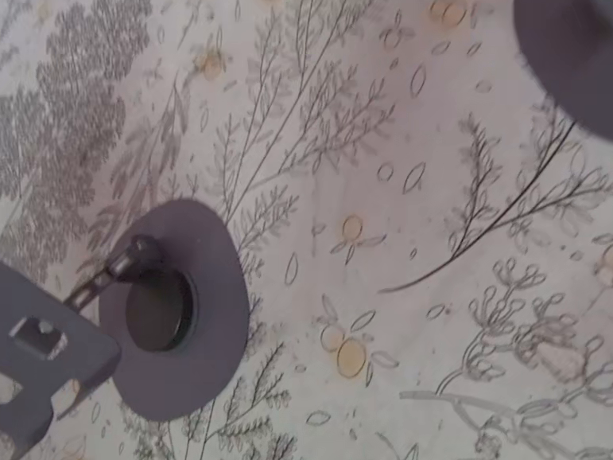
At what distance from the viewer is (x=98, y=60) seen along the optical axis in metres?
0.286

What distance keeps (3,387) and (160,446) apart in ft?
0.215

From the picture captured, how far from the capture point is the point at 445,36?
0.177m

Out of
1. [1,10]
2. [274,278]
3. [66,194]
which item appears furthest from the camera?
[1,10]

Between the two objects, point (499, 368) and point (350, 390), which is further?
point (350, 390)

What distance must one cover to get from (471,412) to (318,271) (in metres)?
0.071

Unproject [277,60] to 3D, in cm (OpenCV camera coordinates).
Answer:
(-1.0, -6.4, 22.0)

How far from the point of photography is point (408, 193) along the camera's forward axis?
0.181 m

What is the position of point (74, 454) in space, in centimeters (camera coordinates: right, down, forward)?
(-10.0, 9.4, 27.0)

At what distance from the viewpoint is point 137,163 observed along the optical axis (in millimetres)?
263

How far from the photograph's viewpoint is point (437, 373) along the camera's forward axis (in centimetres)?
17.0

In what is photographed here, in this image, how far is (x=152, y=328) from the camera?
9.34 inches

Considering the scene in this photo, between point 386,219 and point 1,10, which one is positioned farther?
point 1,10

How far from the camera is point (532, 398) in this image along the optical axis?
15.2 cm

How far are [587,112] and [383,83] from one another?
0.072 metres

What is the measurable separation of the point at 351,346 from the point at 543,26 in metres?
0.119

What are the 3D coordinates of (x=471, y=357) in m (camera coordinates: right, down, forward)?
(0.053, 0.038, 0.164)

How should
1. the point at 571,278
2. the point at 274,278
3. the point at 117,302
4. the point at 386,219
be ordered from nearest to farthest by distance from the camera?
1. the point at 571,278
2. the point at 386,219
3. the point at 274,278
4. the point at 117,302

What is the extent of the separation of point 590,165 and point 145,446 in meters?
0.205

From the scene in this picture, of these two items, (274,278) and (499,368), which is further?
(274,278)

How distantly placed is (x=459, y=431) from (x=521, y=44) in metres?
0.118

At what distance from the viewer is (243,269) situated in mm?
221

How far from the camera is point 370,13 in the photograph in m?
0.196
